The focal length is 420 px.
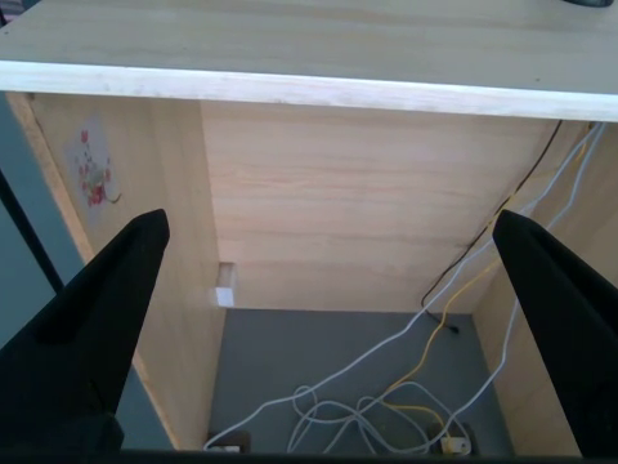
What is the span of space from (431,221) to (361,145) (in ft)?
0.95

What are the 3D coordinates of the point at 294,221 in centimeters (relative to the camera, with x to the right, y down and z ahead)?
(-3.4, -2.4, 103.5)

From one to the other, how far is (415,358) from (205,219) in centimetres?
71.2

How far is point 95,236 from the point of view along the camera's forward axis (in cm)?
37.5

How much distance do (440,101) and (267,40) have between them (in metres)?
0.12

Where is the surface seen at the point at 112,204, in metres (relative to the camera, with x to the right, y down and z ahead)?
(-0.190, -0.026, 0.411)

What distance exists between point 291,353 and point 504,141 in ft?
2.51

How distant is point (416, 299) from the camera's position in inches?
49.53

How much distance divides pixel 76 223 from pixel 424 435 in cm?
101.7

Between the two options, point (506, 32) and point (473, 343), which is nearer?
point (506, 32)

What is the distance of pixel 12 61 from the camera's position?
22.7 centimetres

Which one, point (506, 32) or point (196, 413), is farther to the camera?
point (196, 413)

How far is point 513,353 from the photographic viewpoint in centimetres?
108.3

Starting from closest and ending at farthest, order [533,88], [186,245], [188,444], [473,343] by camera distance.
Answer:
[533,88]
[186,245]
[188,444]
[473,343]

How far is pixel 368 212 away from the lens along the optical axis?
1020 mm

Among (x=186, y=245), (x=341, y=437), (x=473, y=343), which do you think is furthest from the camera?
(x=473, y=343)

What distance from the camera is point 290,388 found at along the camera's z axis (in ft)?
3.72

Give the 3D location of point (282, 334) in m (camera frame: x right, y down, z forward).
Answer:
(-0.074, 0.300, 1.233)

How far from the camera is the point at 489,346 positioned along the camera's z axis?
1.19m

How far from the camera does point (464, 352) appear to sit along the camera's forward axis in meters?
1.22

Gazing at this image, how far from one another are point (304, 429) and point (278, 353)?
0.22m

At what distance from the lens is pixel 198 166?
822mm

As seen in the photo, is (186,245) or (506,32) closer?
(506,32)
